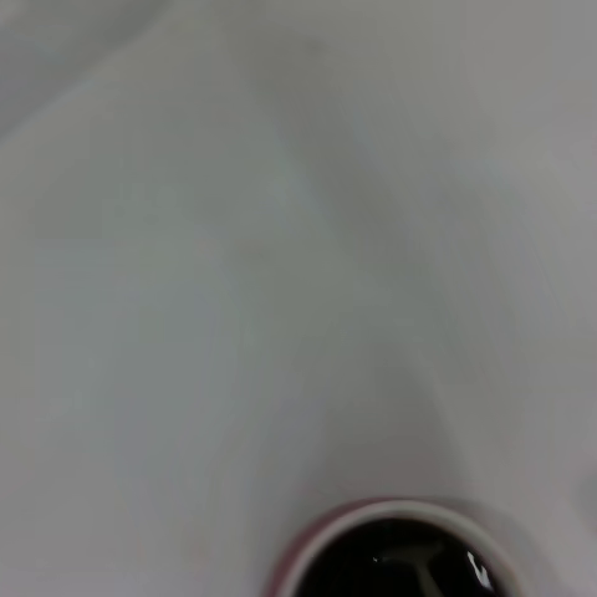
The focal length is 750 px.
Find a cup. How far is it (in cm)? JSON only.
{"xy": [311, 547], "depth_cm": 30.5}
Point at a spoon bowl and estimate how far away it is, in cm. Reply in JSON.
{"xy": [419, 575], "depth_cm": 29.3}
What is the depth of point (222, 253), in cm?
35.8
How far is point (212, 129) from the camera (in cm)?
38.4
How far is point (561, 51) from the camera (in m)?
0.402
